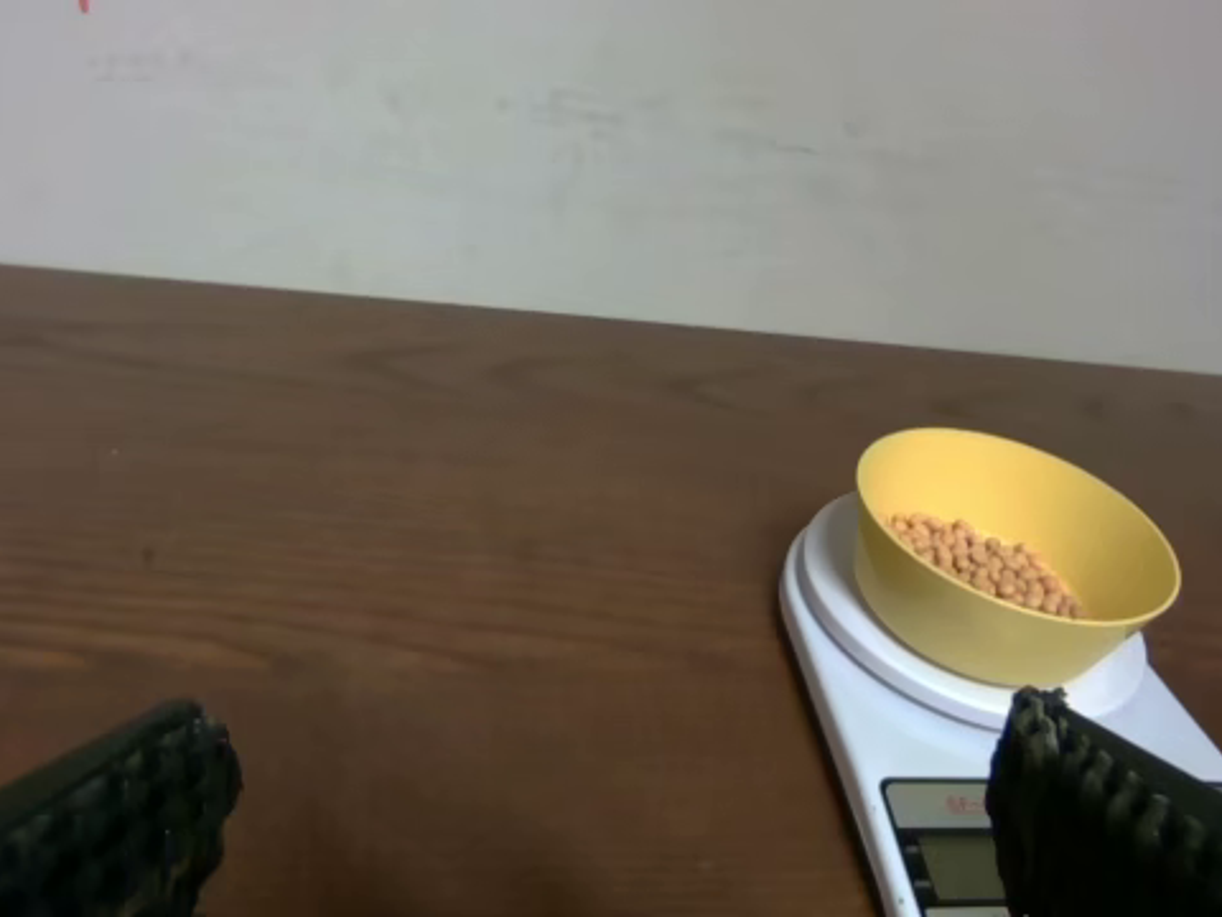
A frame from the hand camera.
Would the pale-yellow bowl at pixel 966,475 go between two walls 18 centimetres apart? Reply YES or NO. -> YES.
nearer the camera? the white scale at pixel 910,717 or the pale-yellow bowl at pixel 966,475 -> The white scale.
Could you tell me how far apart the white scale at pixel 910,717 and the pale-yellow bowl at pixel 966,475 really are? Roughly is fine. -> 12 centimetres.
